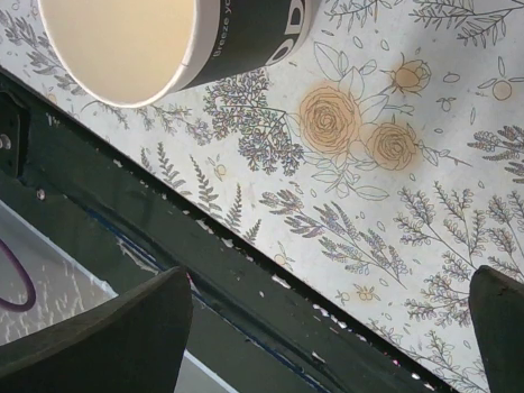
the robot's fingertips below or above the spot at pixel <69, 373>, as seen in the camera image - above
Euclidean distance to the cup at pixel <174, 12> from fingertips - 115 mm
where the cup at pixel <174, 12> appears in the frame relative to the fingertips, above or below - above
